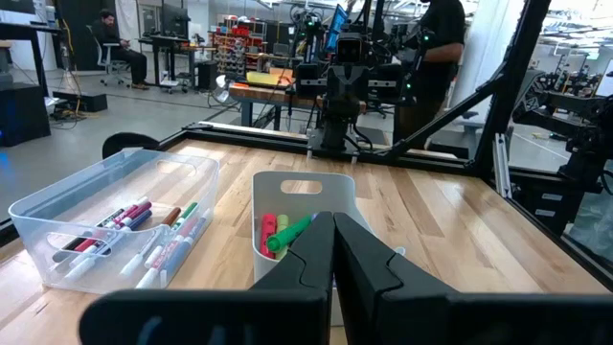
Operator: What distance separates pixel 557,195 from the camera (m)? Reply in plain English.
Robot: The distance between the lens and pixel 557,195 is 0.753 m.
Operator: depth from camera for pixel 497,193
[m] Reply in plain English.
Robot: Pixel 497,193 lies at roughly 0.670 m from the camera.
Operator: What's the camera-distance offset of pixel 170,258 beyond pixel 222,302 (m)? Reply in plain English.
Robot: From the camera, pixel 170,258 is more distant than pixel 222,302 by 0.292 m.
Operator: Next: pixel 508,86 or pixel 286,224, which is closer to the camera? Reply in plain English.
Robot: Of pixel 508,86 and pixel 286,224, the shallower in depth is pixel 286,224.
